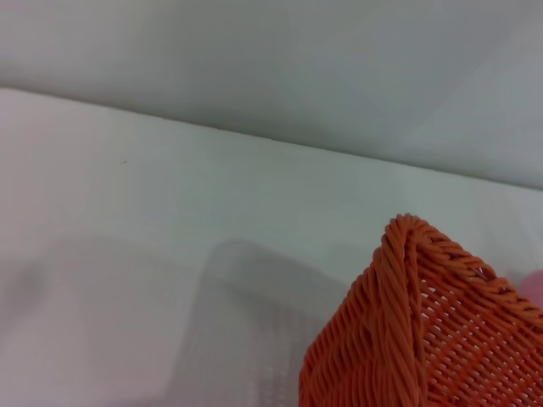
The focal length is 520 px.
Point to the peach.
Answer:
[534, 285]

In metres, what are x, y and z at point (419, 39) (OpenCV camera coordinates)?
(0.109, -0.119, 0.371)

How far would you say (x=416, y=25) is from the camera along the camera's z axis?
359 mm

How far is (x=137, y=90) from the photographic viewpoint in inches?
15.66

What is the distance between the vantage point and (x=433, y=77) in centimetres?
41.1

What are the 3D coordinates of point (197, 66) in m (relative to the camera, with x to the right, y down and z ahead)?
(-0.050, -0.103, 0.381)

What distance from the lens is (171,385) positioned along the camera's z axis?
28.2 cm

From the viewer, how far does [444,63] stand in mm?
397

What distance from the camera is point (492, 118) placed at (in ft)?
1.54

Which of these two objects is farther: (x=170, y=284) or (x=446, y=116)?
(x=446, y=116)

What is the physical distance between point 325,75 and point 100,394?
271 millimetres

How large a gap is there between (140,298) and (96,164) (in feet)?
0.32

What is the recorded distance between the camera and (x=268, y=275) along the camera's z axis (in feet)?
1.16

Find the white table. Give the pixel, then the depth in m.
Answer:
(127, 255), 0.317 m

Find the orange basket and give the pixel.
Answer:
(424,331)

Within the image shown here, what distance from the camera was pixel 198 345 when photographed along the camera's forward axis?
0.30 m

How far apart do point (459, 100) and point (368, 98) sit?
0.08 m

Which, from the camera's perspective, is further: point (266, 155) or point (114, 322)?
point (266, 155)

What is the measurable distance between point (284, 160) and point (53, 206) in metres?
0.19
